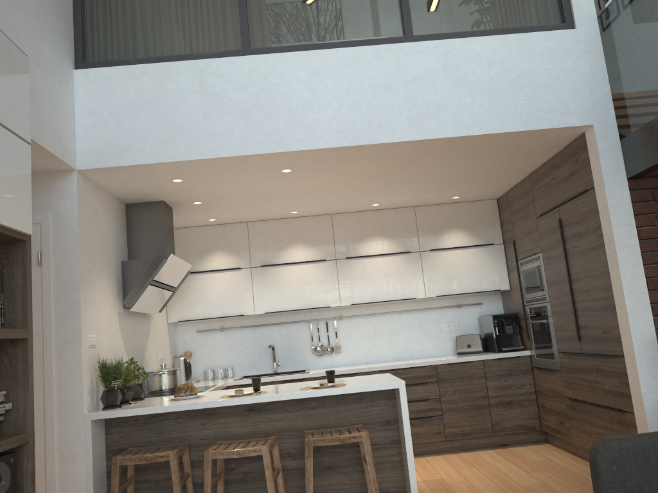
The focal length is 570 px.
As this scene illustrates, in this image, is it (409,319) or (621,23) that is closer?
(621,23)

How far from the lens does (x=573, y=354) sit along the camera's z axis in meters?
4.44

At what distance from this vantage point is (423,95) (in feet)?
12.6

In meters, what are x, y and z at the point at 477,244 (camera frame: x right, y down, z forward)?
(1.52, -0.02, 5.82)

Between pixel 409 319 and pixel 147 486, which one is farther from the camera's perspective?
pixel 409 319

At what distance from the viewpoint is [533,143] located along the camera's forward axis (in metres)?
4.13

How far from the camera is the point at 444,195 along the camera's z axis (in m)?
5.51

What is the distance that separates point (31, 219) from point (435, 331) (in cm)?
446

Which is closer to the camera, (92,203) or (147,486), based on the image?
(147,486)

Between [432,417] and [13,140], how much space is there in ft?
13.9

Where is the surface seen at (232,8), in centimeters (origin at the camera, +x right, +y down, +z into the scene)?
(-67, -166, 397)

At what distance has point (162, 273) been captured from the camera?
4.48 m

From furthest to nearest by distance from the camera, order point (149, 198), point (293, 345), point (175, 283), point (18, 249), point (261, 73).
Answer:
1. point (293, 345)
2. point (175, 283)
3. point (149, 198)
4. point (261, 73)
5. point (18, 249)

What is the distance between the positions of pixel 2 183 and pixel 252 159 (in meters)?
1.90

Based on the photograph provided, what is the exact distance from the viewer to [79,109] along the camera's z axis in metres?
3.78

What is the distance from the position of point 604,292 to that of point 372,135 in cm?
192

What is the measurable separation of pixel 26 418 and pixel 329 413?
1.97 m

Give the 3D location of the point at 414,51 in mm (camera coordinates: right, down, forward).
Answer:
(587, -1334, 3897)

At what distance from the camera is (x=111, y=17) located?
3.94m

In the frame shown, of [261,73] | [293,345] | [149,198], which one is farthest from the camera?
[293,345]

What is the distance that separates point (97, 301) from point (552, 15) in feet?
12.3

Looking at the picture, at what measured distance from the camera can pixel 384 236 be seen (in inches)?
229

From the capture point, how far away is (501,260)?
5.80 metres
